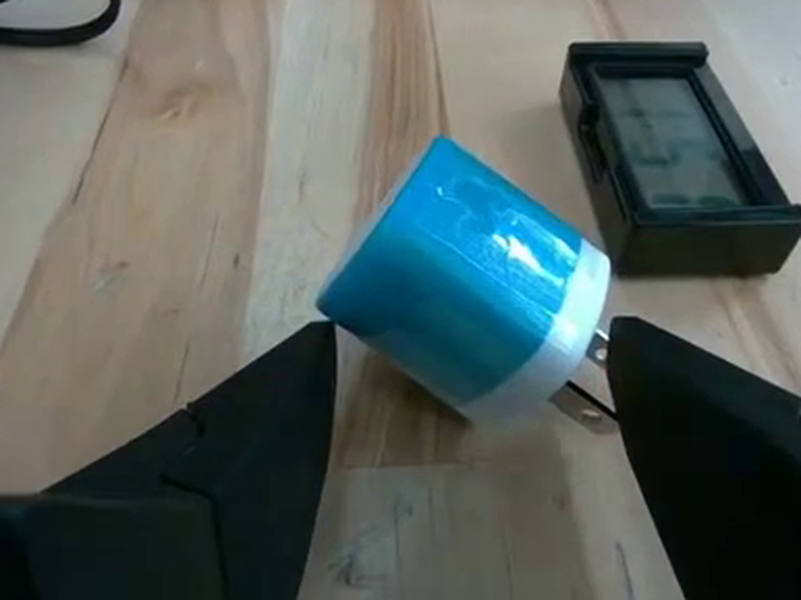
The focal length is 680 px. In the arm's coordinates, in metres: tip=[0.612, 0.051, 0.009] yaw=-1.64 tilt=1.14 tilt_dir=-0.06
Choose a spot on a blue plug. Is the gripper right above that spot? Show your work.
Blue plug: pixel (465, 306)
Spot straight below the gripper: (492, 357)
Gap right in the picture ≈ -0.005 m
Gap up in the picture ≈ -0.005 m (as if seen from straight overhead; perspective puts the point's pixel above the landing spot)
Picture right, in the arm's axes = (cos(yaw), sin(yaw)) = (cos(-1.64), sin(-1.64)) = (-0.069, -0.998)
Picture up, in the arm's axes = (-sin(yaw), cos(yaw)) = (0.998, -0.069)
Move = gap right · picture right + gap up · picture up = -0.005 · (-0.069, -0.998) + (-0.005) · (0.998, -0.069) = (-0.005, 0.005) m
New position = tip + move = (0.612, 0.051) + (-0.005, 0.005) = (0.607, 0.056) m
Length of the move = √((-0.005)² + 0.005²) = 0.007 m
Lined up (within 0.02 m)? 0.007 < 0.02, so yes
